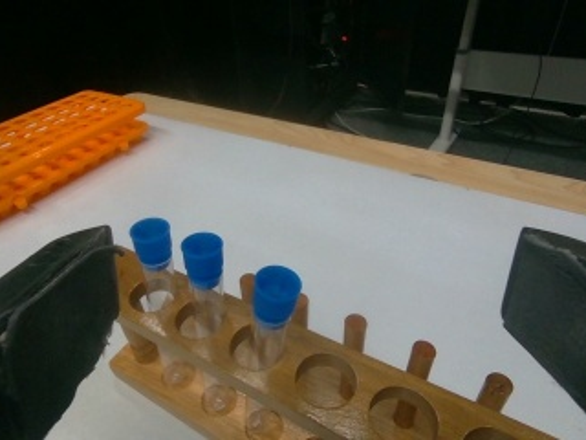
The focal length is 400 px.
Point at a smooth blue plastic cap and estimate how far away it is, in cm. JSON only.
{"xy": [151, 239], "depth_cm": 16.2}
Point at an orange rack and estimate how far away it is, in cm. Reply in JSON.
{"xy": [30, 153], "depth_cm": 41.0}
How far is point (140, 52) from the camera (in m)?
1.591
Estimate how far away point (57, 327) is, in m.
0.066
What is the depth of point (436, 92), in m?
2.013
